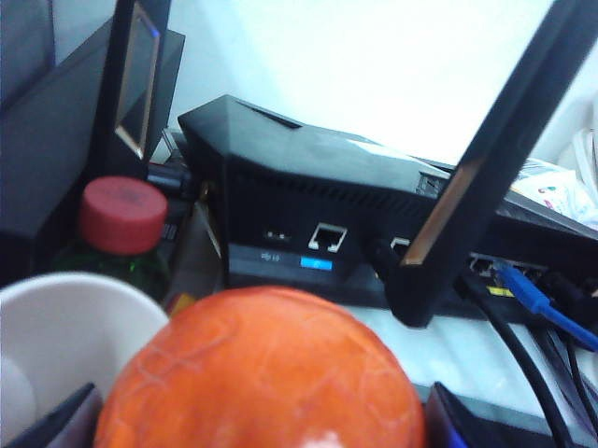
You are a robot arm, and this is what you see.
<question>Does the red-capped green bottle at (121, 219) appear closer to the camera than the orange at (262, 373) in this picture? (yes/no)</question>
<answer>No.</answer>
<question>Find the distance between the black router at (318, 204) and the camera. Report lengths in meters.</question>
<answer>0.184</answer>
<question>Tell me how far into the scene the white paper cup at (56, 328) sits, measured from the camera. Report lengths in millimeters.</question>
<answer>122</answer>
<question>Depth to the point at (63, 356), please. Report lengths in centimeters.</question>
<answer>12.4</answer>
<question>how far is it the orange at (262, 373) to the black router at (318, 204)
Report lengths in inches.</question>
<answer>4.5</answer>
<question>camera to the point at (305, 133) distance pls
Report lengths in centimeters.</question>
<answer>28.9</answer>
